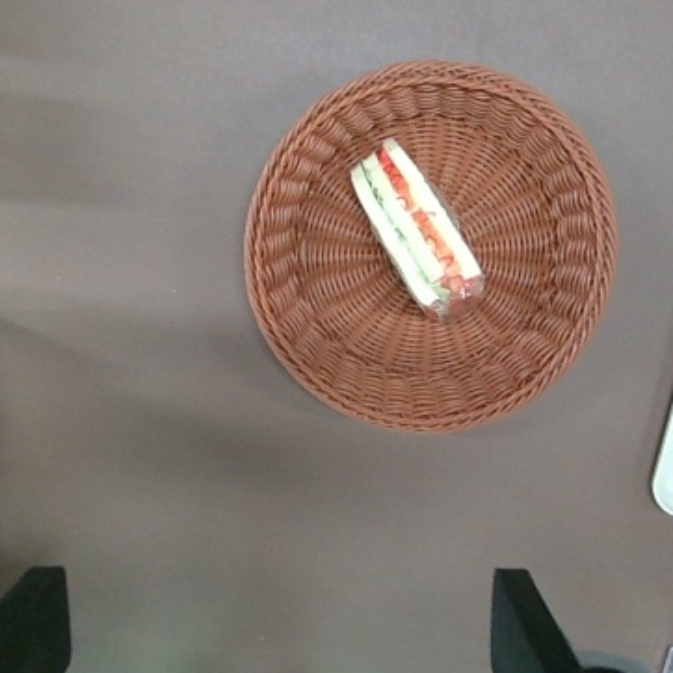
How wide is the round reddish-brown basket from the gripper's point of view? Measure in cm.
29.3 centimeters
Do you know how wide the sandwich is? Measure in cm.
5.1 centimeters
For the sandwich and the round reddish-brown basket, which is farther from the camera?
The round reddish-brown basket
